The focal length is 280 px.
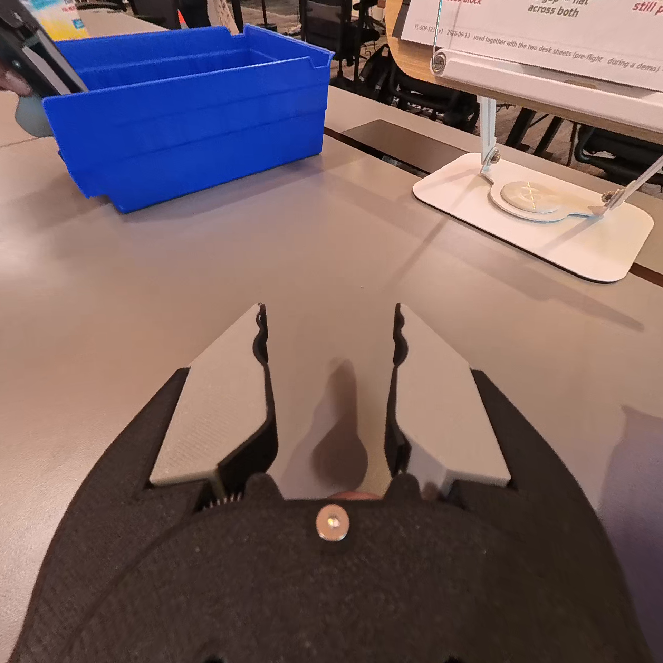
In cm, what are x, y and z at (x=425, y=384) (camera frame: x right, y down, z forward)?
(2.9, 1.6, 8.4)

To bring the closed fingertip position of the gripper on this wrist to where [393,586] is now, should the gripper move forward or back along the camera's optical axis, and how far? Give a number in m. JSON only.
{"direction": "back", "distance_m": 0.110}

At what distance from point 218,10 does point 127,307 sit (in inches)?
182.35

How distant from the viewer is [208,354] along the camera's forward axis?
0.096 metres

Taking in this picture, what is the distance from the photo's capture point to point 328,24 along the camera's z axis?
2148 millimetres

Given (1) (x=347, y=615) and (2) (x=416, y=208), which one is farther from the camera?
(2) (x=416, y=208)

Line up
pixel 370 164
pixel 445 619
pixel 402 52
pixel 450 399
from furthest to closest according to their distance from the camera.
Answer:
pixel 370 164, pixel 402 52, pixel 450 399, pixel 445 619

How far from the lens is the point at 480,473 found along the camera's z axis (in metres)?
0.062

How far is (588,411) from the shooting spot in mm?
180

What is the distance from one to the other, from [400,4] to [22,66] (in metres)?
0.320

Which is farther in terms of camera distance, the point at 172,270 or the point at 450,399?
the point at 172,270

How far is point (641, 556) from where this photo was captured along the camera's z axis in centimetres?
13.7

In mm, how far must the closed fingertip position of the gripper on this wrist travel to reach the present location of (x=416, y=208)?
227

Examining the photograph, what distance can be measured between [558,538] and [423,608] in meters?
0.031

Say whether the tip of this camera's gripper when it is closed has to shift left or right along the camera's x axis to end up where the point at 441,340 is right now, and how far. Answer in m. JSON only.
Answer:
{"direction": "right", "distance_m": 0.041}

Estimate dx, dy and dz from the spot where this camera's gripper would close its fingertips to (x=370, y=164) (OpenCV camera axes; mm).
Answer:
(53, -210, 223)

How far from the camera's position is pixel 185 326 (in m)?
0.215

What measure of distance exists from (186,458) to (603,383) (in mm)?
256

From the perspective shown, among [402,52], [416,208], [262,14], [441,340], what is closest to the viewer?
[441,340]

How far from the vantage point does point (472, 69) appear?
20.0cm

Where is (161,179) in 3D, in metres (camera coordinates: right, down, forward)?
(-0.181, -0.162, 0.296)

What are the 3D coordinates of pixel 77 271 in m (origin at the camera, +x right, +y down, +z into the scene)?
(-0.226, -0.053, 0.247)

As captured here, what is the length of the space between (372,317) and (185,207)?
0.249 meters

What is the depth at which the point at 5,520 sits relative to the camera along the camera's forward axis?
0.465 ft

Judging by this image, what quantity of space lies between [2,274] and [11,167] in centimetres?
22.9

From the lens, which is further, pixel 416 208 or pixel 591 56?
pixel 416 208

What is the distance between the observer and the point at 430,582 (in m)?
0.043
